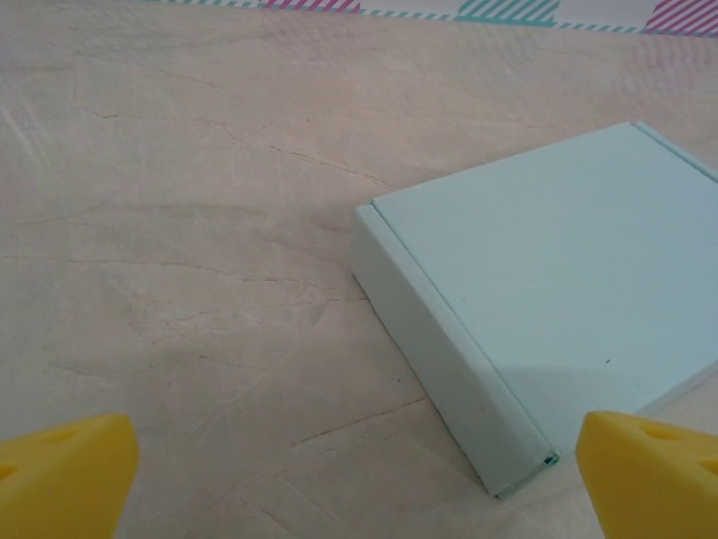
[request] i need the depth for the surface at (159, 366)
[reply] 16 centimetres
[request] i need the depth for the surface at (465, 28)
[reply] 35 centimetres
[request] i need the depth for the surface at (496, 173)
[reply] 18 centimetres
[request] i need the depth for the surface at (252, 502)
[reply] 14 centimetres
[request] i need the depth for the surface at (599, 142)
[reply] 19 centimetres
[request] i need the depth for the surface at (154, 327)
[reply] 17 centimetres
